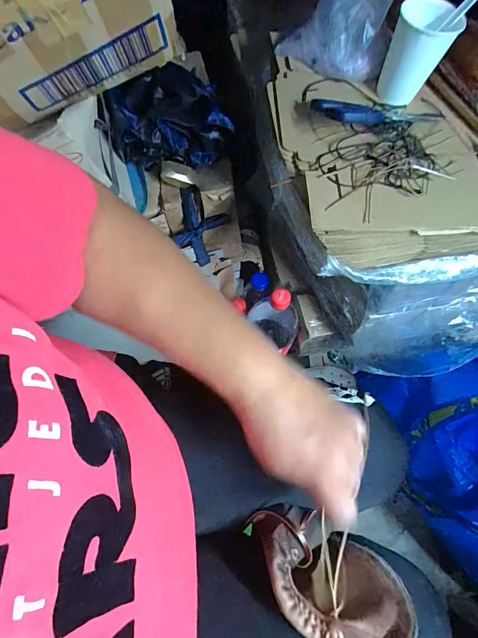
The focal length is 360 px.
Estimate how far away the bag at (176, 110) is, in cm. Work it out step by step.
Edge pixels: (109, 121), (231, 122)
Physical span: about 16.9 cm
Span in pixels = sqrt((231 - 109)^2 + (122 - 121)^2) = 122 px
Depth = focal length * physical span / span in pixels = 360 * 16.9 / 122 = 49.9 cm
